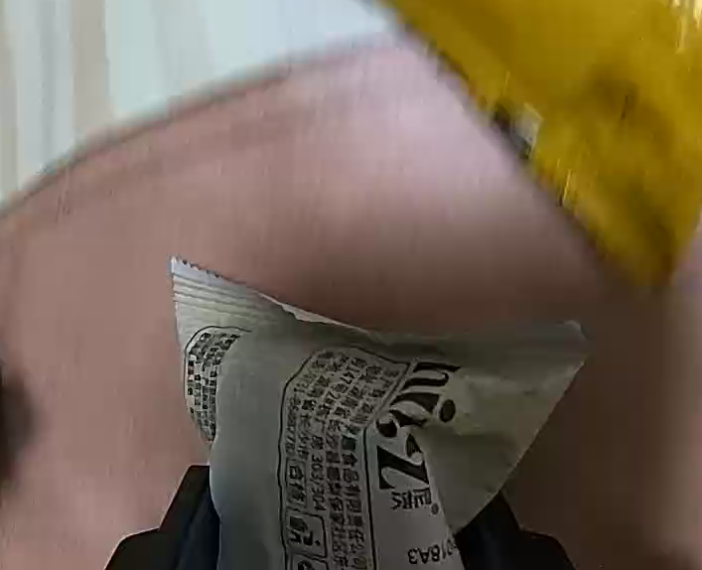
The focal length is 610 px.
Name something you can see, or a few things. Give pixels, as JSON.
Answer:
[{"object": "crinkly grey pouch", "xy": [352, 496]}]

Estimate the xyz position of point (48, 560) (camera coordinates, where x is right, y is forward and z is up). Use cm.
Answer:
(-9.5, 16.2, -8.5)

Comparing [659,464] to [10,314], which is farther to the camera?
[10,314]

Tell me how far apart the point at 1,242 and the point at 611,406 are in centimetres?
16.7

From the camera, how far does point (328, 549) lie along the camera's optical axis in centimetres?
9.0

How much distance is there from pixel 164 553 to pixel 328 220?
0.251 ft

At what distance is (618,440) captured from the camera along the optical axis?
0.114 m

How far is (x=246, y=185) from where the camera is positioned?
13.7 centimetres

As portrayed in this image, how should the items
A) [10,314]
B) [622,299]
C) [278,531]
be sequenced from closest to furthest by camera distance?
1. [278,531]
2. [622,299]
3. [10,314]

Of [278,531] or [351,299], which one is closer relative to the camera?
[278,531]

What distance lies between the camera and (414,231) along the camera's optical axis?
0.417ft

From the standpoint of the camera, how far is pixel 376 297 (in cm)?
12.9

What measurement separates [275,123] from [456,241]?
4.8 centimetres

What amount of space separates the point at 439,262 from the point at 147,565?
0.080 meters

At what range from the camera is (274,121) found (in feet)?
0.441

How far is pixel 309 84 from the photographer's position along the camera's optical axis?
0.434ft

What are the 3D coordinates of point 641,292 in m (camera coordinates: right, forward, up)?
(0.058, 0.113, -0.001)

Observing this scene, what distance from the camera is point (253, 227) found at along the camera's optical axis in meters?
0.137
